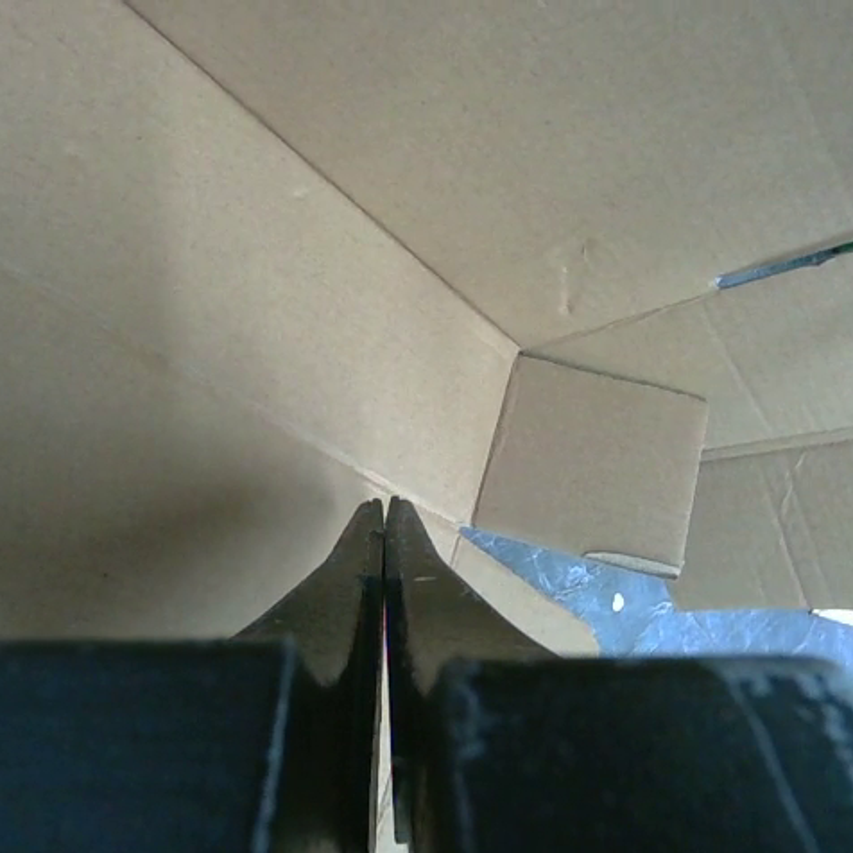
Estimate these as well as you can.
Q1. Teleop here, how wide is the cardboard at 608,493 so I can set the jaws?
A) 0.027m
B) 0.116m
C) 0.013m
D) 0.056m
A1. D

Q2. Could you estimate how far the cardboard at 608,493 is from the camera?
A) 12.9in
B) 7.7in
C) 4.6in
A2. B

